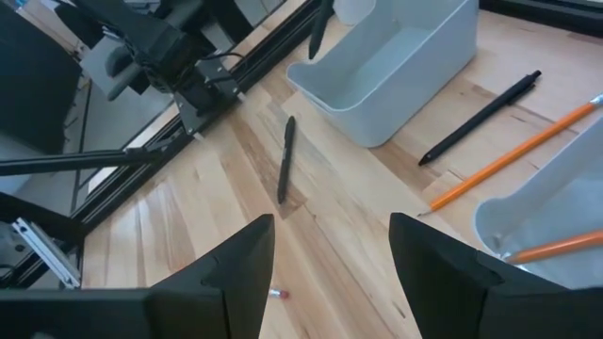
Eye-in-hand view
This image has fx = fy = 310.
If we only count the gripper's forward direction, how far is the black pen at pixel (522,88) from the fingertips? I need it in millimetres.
~210 millimetres

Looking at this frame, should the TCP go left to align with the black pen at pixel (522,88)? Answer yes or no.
no

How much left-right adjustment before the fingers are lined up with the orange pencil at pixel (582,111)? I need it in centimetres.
right by 22.9 centimetres

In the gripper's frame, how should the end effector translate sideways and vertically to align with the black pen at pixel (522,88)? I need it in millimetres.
right by 203 millimetres, up by 28 millimetres

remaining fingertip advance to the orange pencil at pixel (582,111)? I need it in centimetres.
~16.5 centimetres

